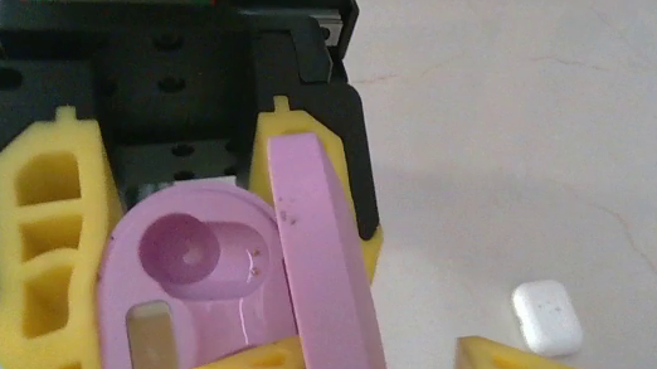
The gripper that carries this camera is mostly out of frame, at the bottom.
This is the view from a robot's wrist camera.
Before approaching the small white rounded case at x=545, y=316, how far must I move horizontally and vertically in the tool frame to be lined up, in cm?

It's 12.4 centimeters to the right and 19.2 centimeters down in the gripper's frame.

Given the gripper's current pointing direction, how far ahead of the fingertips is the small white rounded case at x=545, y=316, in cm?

22.7 centimeters forward.

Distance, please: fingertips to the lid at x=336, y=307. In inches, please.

1.4 inches away.

